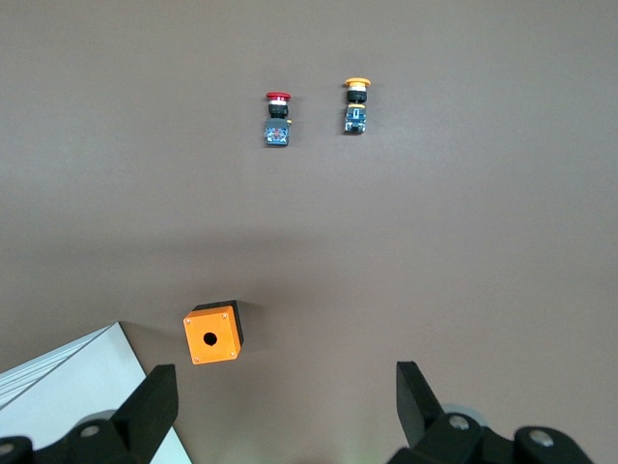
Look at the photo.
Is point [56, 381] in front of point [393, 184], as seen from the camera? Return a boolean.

true

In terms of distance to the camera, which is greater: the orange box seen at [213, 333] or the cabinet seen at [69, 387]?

the orange box

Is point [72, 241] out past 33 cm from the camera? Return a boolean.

true

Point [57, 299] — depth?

~64.1 cm

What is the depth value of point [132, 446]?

~11.5 cm

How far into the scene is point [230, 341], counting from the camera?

~58.3 cm

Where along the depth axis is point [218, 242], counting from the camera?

~62.3 cm

